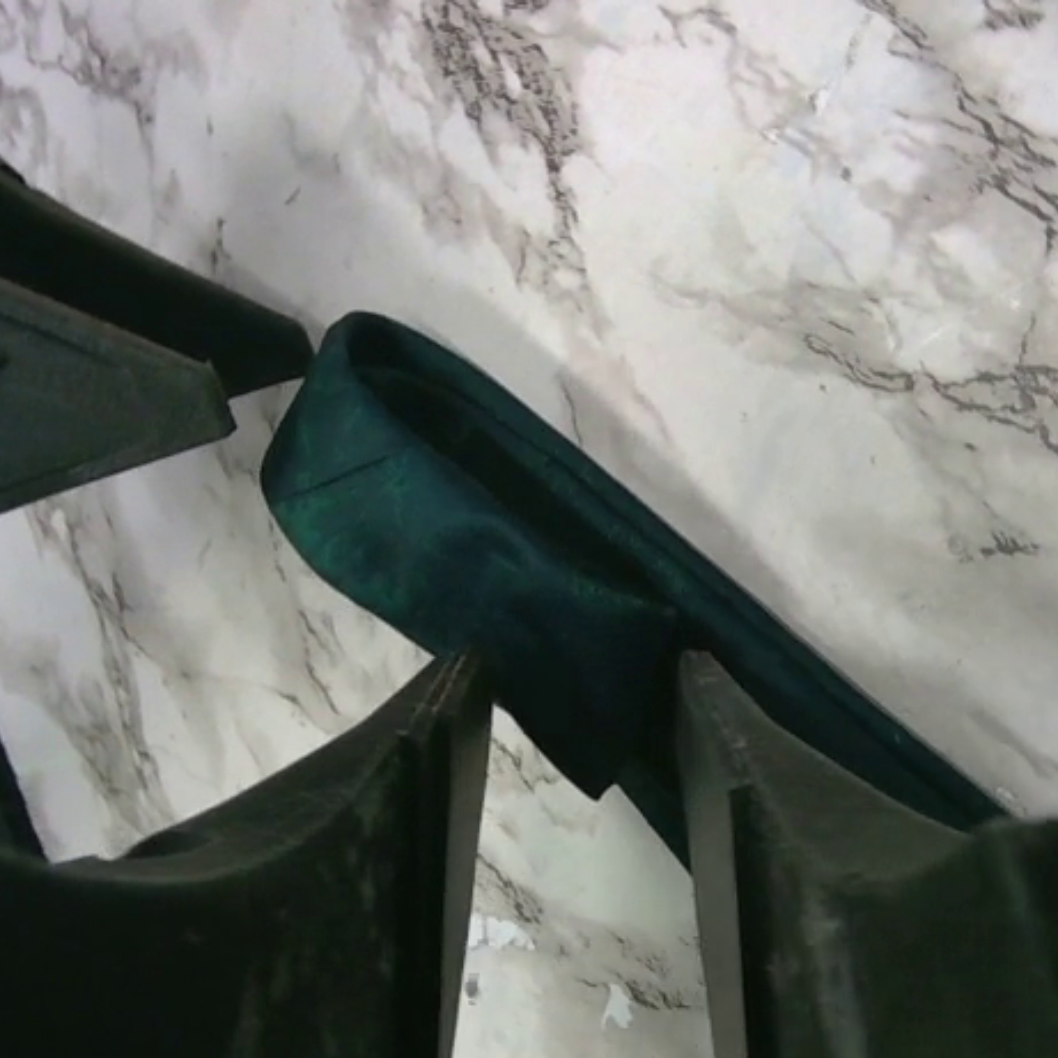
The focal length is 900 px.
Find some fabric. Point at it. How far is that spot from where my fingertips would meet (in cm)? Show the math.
Where the fingertips would meet: pixel (577, 675), depth: about 14.9 cm
Fabric: pixel (418, 483), depth: about 15.2 cm
Forward = object depth - fingertip depth = 15.2 - 14.9 = 0.3 cm
Right of the fingertips: about -2.7 cm
Down from the fingertips: about -3.2 cm
Distance = sqrt(forward^2 + right^2 + down^2) = sqrt(0.3^2 + (-2.7)^2 + (-3.2)^2) = 4.2 cm
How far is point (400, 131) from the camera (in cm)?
21.9
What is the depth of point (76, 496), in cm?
31.4
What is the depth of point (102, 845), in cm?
29.2
